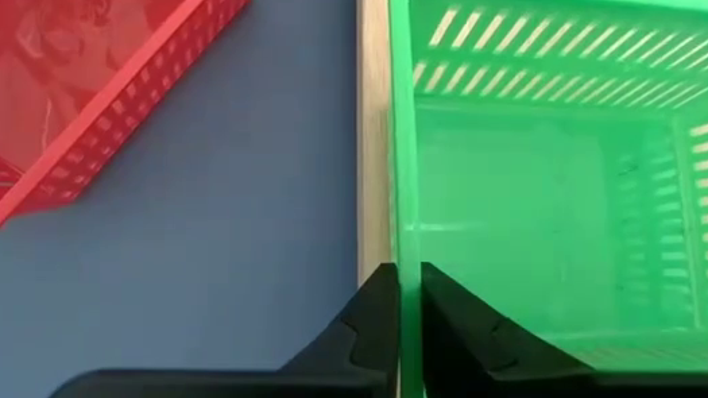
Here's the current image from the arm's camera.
In this image, the depth of the green basket seen at (575, 190) is roughly 0.177 m.
Of point (518, 259) and point (285, 20), the one farther from the camera is point (285, 20).
The picture puts point (496, 174) at a depth of 0.171 m.
A straight line from the green basket seen at (575, 190) to point (285, 20) would be 0.152 m long.
The depth of point (254, 199) is 0.197 m.
